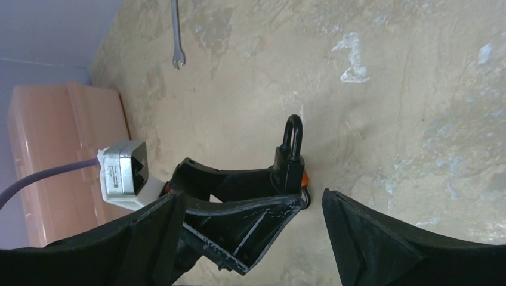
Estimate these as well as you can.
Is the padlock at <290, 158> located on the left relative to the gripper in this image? No
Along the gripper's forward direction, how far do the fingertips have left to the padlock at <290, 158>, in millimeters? 75
